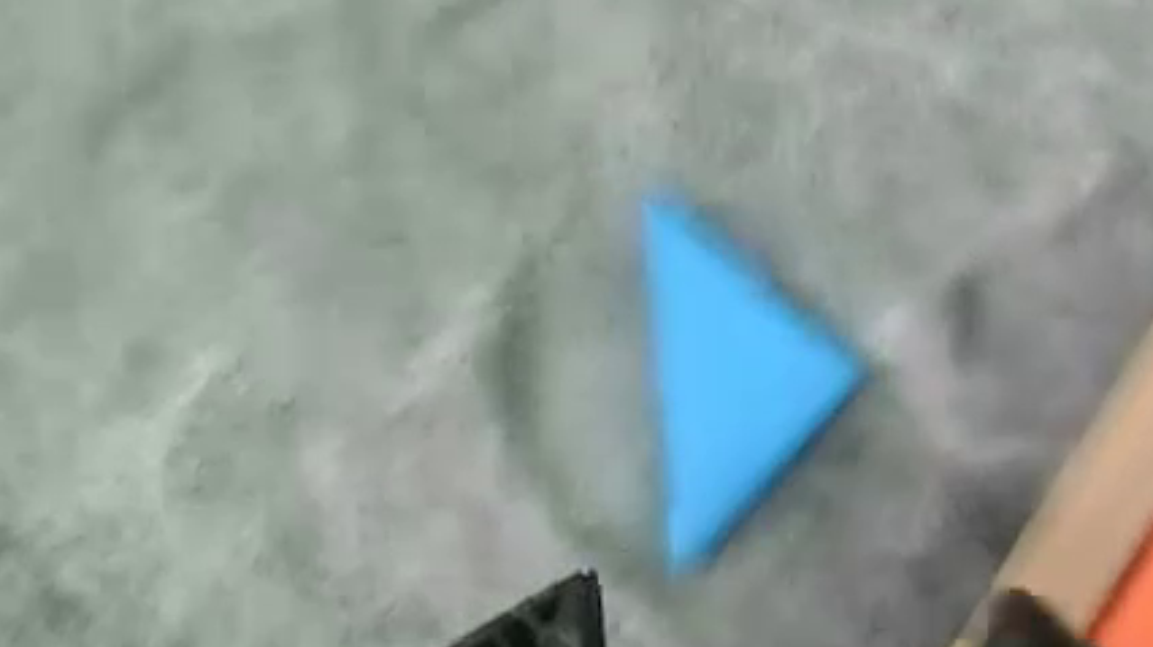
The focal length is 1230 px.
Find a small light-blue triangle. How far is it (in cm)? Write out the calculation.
Position in the image: (753, 374)
Edge pixels: (653, 382), (863, 368)
Size in the image = √((863 − 653)² + (382 − 368)²) = 210 px
Actual size ≈ 2.6 cm
Distance from the camera = focal length × actual size ÷ size in the image = 1230 × 2.6 ÷ 210 = 15.2 cm
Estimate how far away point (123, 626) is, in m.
0.164
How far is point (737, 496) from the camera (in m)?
0.154
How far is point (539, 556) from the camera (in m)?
0.162
